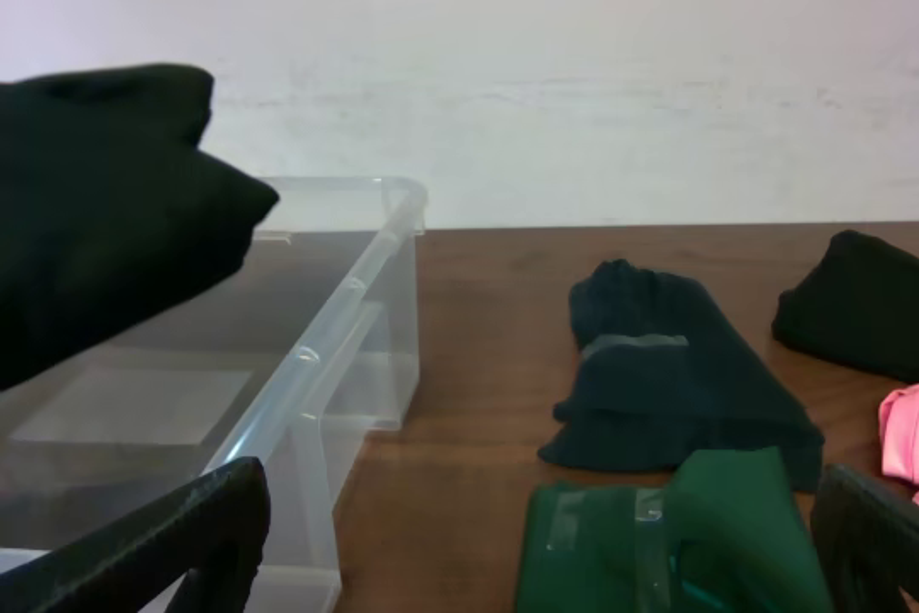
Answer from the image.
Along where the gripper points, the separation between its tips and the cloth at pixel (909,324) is 27 centimetres.
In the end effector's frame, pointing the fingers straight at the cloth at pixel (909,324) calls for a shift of 25 centimetres right and 10 centimetres down.
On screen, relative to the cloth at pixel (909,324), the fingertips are lower.
